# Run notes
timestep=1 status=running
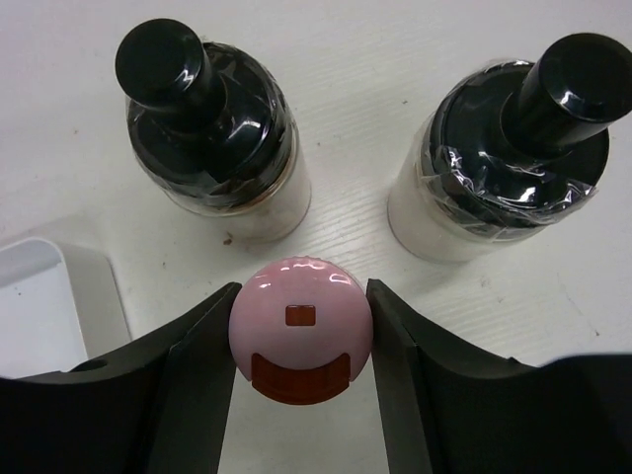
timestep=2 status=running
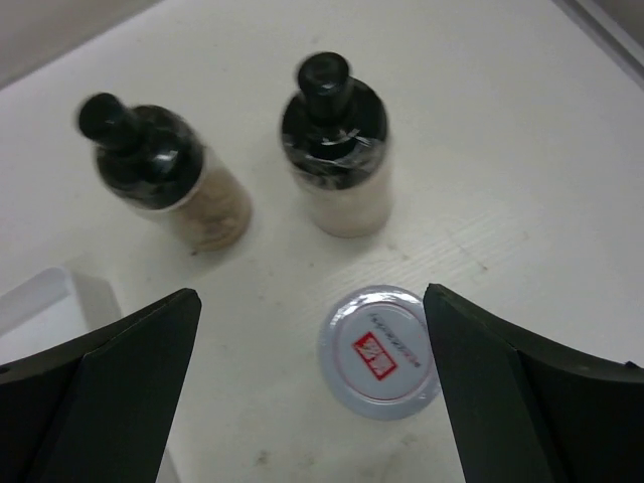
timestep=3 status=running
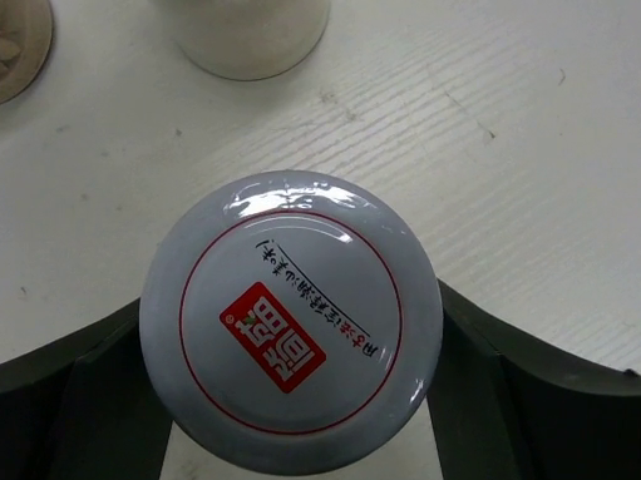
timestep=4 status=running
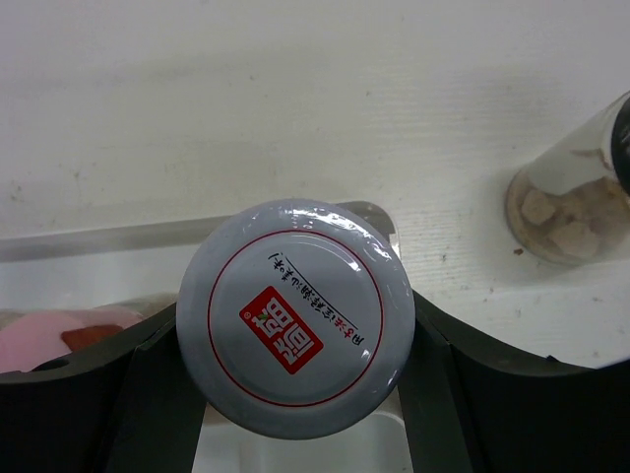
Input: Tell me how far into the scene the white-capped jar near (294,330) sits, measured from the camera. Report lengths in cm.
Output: Looks like 9.7 cm.
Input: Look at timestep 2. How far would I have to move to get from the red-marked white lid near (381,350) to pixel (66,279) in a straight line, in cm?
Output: They're about 24.7 cm apart.
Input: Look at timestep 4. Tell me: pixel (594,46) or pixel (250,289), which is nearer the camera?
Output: Going with pixel (250,289).
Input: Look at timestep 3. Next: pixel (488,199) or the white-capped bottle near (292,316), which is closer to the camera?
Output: The white-capped bottle near (292,316), by the look of it.
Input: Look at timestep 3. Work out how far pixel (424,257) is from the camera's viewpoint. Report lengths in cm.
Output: About 10.2 cm.
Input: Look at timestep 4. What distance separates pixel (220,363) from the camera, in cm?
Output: Pixel (220,363) sits about 9.6 cm away.
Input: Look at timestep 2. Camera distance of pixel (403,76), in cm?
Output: 33.3 cm.
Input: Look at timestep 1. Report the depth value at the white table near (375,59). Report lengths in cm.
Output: Close to 25.2 cm.
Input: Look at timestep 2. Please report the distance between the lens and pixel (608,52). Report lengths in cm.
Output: About 31.5 cm.
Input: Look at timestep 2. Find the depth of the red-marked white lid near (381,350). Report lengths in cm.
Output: It's 18.1 cm away.
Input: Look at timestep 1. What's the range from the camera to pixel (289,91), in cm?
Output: It's about 25.2 cm away.
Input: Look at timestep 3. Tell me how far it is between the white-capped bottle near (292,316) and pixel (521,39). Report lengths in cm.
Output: I'd say 16.3 cm.
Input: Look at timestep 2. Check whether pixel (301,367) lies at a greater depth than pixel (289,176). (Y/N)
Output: N
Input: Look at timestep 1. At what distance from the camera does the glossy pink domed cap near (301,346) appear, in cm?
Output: 11.7 cm, roughly.
